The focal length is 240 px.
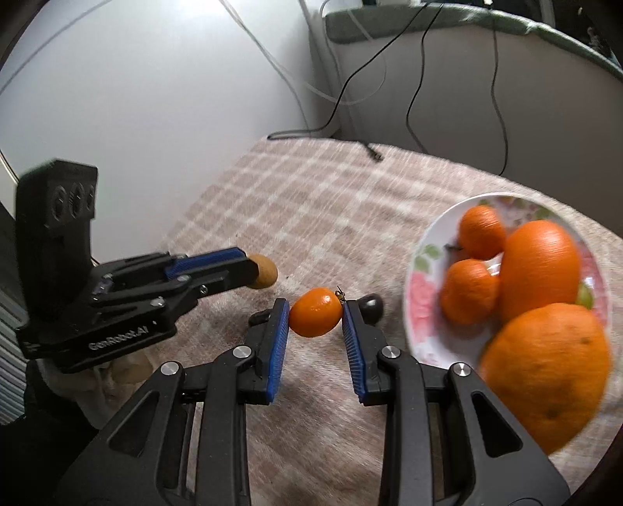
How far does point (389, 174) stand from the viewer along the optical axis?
0.812 ft

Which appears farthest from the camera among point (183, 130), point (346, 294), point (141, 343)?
point (183, 130)

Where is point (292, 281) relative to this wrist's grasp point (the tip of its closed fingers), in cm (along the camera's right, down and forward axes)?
(-1.9, -0.6, 7.5)

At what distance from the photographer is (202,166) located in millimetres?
355

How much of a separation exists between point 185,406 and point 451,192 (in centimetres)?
26.1

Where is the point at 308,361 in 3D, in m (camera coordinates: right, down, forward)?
(-0.003, 0.082, 0.157)

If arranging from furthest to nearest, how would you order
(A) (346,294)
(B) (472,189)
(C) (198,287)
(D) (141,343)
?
(B) (472,189) → (A) (346,294) → (C) (198,287) → (D) (141,343)

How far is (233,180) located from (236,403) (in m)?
0.33

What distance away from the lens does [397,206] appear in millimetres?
217

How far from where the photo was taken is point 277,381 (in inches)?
2.95

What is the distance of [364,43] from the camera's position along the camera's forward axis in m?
0.36

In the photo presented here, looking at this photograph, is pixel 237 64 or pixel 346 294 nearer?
pixel 346 294

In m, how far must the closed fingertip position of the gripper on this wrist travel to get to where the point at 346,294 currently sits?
0.06

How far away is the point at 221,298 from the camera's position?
0.21 m

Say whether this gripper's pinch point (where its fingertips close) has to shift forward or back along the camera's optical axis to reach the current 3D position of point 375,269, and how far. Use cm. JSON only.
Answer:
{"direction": "forward", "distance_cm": 5.8}

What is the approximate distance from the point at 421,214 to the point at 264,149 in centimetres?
27.6

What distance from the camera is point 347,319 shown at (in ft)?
0.34

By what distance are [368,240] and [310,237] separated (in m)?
0.06

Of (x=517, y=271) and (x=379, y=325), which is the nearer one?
(x=517, y=271)

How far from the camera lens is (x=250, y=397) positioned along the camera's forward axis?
6.5 centimetres

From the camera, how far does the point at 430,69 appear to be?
32.8 centimetres

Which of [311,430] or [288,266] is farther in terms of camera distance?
[288,266]

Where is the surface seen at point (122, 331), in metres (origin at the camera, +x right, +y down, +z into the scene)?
(-0.084, 0.038, 0.076)

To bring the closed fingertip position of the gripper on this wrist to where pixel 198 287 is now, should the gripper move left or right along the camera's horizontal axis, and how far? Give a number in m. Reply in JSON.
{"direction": "left", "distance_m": 0.064}

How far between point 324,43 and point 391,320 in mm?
574

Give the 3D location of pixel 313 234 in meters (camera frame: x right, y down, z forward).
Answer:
(0.001, -0.011, 0.228)

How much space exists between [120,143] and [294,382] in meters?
0.36
